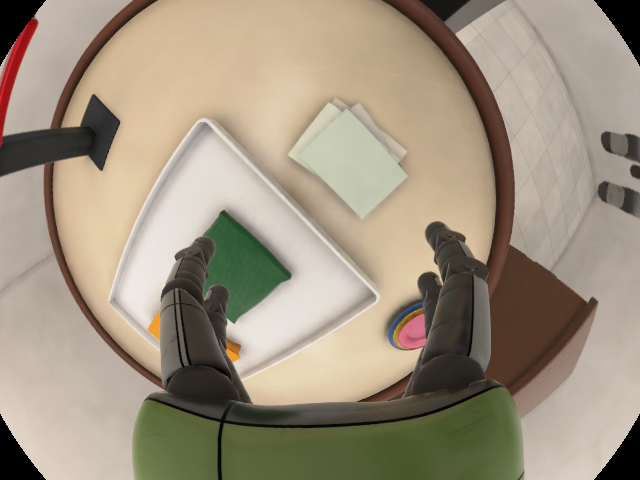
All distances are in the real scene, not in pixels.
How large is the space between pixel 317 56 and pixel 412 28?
145 mm

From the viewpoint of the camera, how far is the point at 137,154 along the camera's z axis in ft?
0.776

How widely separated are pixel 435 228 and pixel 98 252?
572mm

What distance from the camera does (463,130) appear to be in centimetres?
23.4

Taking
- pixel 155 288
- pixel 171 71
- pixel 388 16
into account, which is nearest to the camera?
pixel 388 16

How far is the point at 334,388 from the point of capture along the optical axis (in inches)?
17.07

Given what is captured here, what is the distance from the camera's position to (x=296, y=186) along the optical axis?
0.266 meters

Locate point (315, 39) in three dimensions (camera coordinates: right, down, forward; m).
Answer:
(-0.006, -0.249, 0.192)

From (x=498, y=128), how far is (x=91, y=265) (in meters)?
0.825

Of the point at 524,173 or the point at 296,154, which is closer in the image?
the point at 296,154

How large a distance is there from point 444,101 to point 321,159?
19.1 centimetres

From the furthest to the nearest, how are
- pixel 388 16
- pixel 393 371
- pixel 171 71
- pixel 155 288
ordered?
pixel 393 371 → pixel 155 288 → pixel 171 71 → pixel 388 16

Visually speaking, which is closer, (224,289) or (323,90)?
(224,289)

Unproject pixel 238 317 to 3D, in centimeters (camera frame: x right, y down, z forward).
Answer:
(-13.1, 12.4, 32.0)

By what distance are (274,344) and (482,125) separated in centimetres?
50.1

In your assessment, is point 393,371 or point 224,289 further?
point 393,371

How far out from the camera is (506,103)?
0.776 metres

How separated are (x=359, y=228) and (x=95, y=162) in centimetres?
47.4

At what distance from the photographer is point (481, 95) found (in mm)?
198

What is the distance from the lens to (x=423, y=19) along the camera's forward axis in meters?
0.161

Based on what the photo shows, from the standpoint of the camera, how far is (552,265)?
1209 millimetres

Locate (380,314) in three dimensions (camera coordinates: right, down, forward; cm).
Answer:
(10.1, 12.5, 34.4)

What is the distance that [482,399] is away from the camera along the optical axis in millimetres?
23
